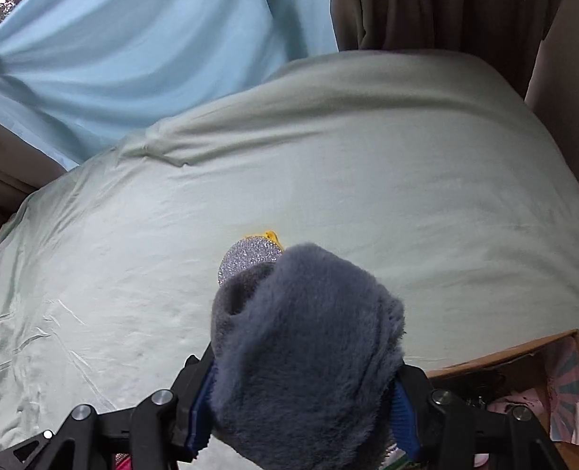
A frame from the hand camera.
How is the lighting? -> The light is soft and fairly even, with the pale cloth clearly lit and darker areas around the edges.
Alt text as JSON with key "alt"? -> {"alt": "A dark, fuzzy grey-blue item in front of a pale cloth-covered surface, with an open box in the lower right corner"}
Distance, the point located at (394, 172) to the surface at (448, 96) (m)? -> 0.22 m.
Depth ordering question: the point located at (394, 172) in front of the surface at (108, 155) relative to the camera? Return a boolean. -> True
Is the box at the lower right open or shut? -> It is open, with items visible inside.
